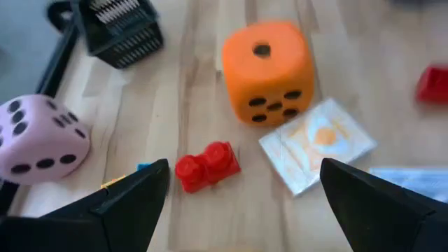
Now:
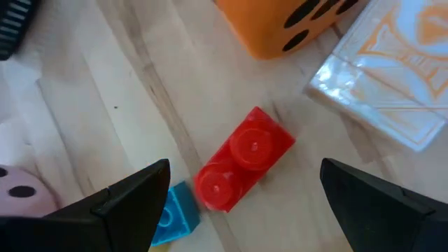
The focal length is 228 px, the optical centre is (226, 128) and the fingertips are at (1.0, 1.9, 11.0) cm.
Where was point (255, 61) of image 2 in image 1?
[238, 120]
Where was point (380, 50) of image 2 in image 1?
[296, 139]
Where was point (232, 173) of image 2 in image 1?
[198, 166]
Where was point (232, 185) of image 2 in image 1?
[195, 173]
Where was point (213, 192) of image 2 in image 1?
[184, 167]
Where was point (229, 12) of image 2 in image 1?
[229, 89]
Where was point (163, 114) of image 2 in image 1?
[180, 130]
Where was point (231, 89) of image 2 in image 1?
[221, 131]
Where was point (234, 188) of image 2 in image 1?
[196, 177]
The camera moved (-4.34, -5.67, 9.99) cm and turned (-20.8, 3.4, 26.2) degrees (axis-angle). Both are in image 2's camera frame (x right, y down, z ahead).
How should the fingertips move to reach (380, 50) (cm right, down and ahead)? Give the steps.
In image 1: (296, 139)
Lens distortion: small
Without the rotation = (296, 139) rotated by (20.8, -3.4, -26.2) degrees = (264, 25)
Parallax in x = 264 - 380 = -116 px
Pixels from centre = 264 - 226 = 38 px
Depth = (focal length * move right - pixels from centre * move ahead) / parallax = (228 * (-4.34) - 38 * 9.99) / (-116) = (-989.52 - 379.62) / (-116) = -1369.14 / (-116) = 11.8 cm
Right of the camera = (x - centre x) * depth / focal length = (380 - 226) * 11.8 / 228 = 8.0 cm
Down from the camera = (y - centre y) * depth / focal length = (50 - 128) * 11.8 / 228 = -4.0 cm
Offset = (right, down, depth) - fingertips = (8.0, -4.0, 11.8) - (1.0, 1.9, 11.0) = (7.0, -5.9, 0.8) cm
If I closed now, would that point be between the fingertips? no
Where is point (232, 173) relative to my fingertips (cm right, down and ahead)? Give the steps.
In image 1: (198, 166)
Lens distortion: small
Without the rotation = (198, 166) rotated by (20.8, -3.4, -26.2) degrees = (186, 97)
Parallax in y = 97 - 173 = -76 px
Pixels from centre = 97 - 128 = -31 px
Depth = (focal length * move down - pixels from centre * move ahead) / parallax = (228 * (-5.67) - (-31) * 9.99) / (-76) = (-1292.76 - (-309.69)) / (-76) = -983.07 / (-76) = 12.9 cm
Right of the camera = (x - centre x) * depth / focal length = (232 - 226) * 12.9 / 228 = 0.3 cm
Down from the camera = (y - centre y) * depth / focal length = (173 - 128) * 12.9 / 228 = 2.5 cm
Offset = (right, down, depth) - fingertips = (0.3, 2.5, 12.9) - (1.0, 1.9, 11.0) = (-0.7, 0.6, 1.9) cm
If I closed now, would that point be between the fingertips? no
